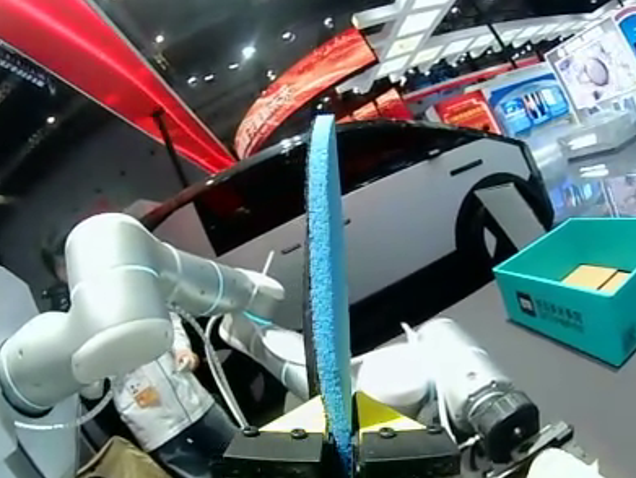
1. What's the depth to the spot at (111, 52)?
Roughly 4.22 metres.
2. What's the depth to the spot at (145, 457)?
Roughly 1.49 metres.
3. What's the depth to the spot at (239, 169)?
Roughly 2.68 metres.
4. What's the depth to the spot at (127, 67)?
Roughly 4.65 metres.
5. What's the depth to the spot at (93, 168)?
Roughly 5.55 metres.
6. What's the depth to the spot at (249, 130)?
Roughly 6.30 metres.
